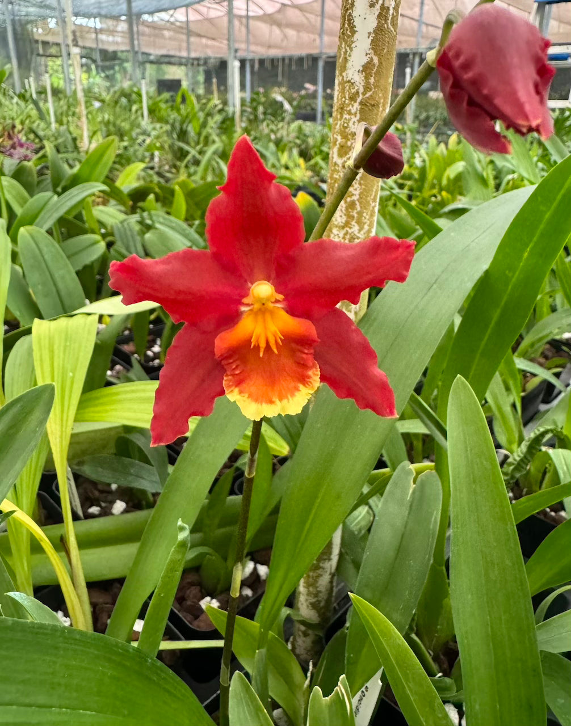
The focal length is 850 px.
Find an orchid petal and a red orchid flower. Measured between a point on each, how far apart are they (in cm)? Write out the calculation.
Orchid petal: at (253, 217), depth ~ 24.8 cm
Red orchid flower: at (262, 308), depth ~ 26.2 cm
Gap in the image plane ~ 2.6 cm
Depth gap = 26.2 - 24.8 = 1.4 cm
Straight-line distance = sqrt(gap in the image plane**2 + depth gap**2) = sqrt(2.6**2 + 1.4**2) = 3.0 cm
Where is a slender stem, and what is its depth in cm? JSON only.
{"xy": [386, 126], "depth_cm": 22.9}
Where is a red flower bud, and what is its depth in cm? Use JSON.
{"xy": [495, 78], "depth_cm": 19.7}
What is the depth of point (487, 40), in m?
0.20
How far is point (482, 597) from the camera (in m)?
0.26
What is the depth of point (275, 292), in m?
0.26
